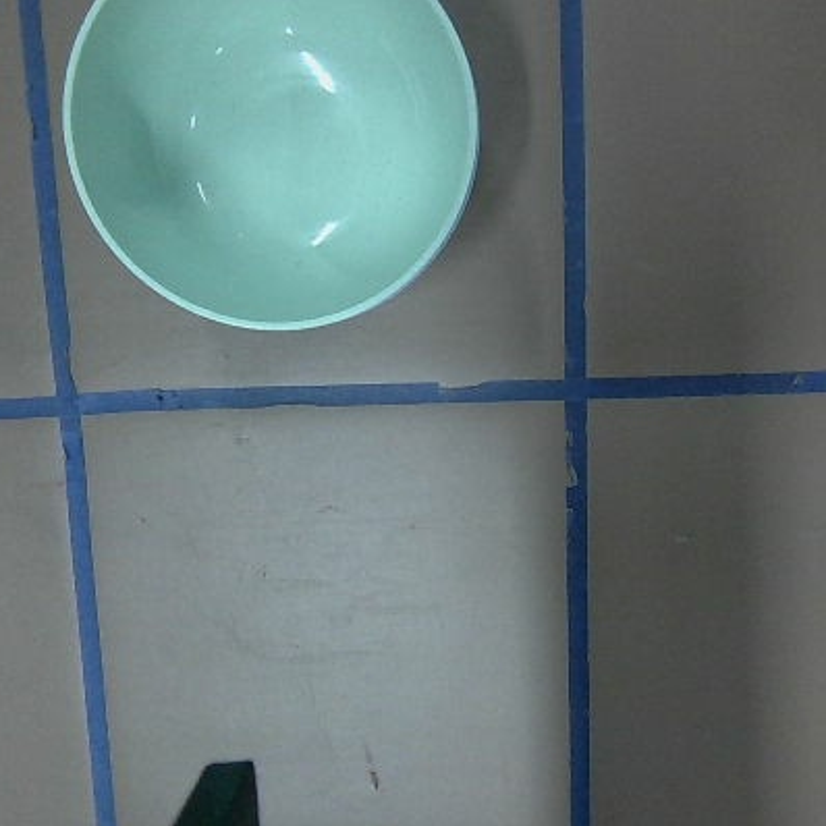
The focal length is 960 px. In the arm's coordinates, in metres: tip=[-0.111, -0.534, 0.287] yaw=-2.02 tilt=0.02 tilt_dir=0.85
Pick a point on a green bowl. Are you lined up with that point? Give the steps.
Green bowl: at (272, 108)
Where the gripper would land: (516, 487)
Offset right in the picture ≈ -0.105 m
Offset up in the picture ≈ 0.174 m
Picture right, in the arm's axes = (cos(yaw), sin(yaw)) = (cos(-2.02), sin(-2.02)) = (-0.434, -0.901)
Picture up, in the arm's axes = (-sin(yaw), cos(yaw)) = (0.901, -0.434)
Move = offset right × picture right + offset up × picture up = -0.105 × (-0.434, -0.901) + 0.174 × (0.901, -0.434) = (0.202, 0.019) m
Target = tip + move = (-0.111, -0.534) + (0.202, 0.019) = (0.091, -0.515) m
Distance to move = √(0.202² + 0.019²) = 0.203 m
Lined up (within 0.02 m)? 0.203 ≥ 0.02, so no
